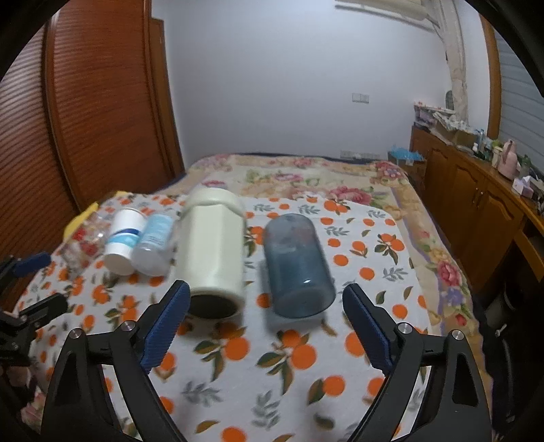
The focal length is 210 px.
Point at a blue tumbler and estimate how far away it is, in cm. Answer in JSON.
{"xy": [299, 275], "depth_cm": 17.8}
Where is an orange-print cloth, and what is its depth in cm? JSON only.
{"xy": [259, 375], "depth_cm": 15.6}
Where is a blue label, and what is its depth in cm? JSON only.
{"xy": [157, 231], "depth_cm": 25.2}
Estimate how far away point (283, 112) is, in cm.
186.2
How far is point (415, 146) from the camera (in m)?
1.584
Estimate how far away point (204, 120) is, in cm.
203.8
